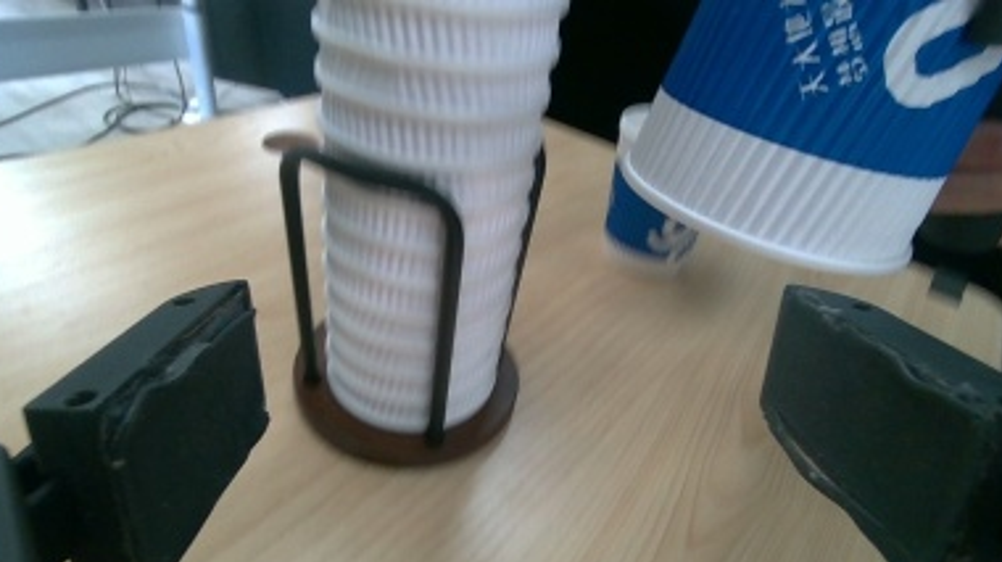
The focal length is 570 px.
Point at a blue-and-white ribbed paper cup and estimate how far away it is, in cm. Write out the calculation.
Position in the image: (824, 96)
Endpoints: (686, 39), (948, 170)
Apparent size = sqrt((948 - 686)^2 + (170 - 39)^2) = 293 px
Actual size: about 6.7 cm
Depth = focal length * actual size / apparent size = 570 * 6.7 / 293 = 13.0 cm
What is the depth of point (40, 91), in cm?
199.9
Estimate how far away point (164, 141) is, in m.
0.460
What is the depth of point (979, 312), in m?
0.416
